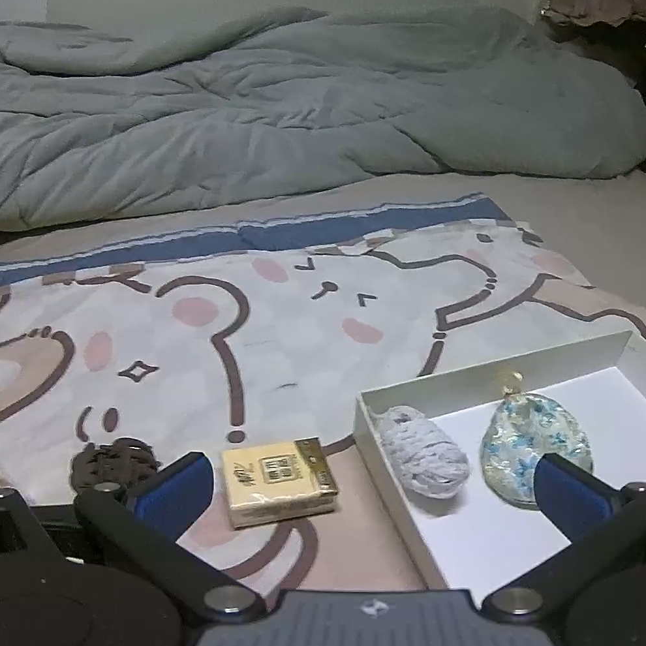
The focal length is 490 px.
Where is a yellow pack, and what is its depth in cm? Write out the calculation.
Position in the image: (277, 481)
Endpoints: (224, 491), (332, 473)
Apparent size = √((332 − 224)² + (491 − 473)²) = 109 px
True size ≈ 7.5 cm
Distance from the camera = focal length × true size / apparent size = 490 × 7.5 / 109 = 33.7 cm
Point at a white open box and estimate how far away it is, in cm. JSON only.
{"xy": [630, 351], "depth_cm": 47.3}
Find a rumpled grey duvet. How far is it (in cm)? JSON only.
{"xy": [245, 129], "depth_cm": 68.2}
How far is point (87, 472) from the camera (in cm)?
26.8
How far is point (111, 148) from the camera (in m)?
0.583
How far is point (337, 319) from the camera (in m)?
0.495
